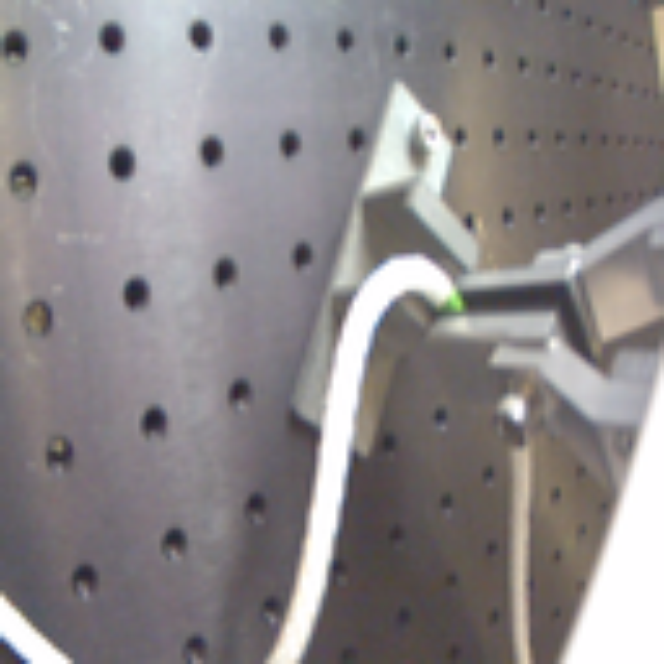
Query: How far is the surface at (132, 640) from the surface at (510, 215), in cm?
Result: 18.2 cm
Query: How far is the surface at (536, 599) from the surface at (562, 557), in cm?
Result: 2.5 cm
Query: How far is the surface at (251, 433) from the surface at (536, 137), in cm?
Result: 16.2 cm
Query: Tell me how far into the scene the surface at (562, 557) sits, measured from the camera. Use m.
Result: 0.249 m
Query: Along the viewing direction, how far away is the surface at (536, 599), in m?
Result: 0.235 m
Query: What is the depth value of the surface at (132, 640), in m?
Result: 0.127 m
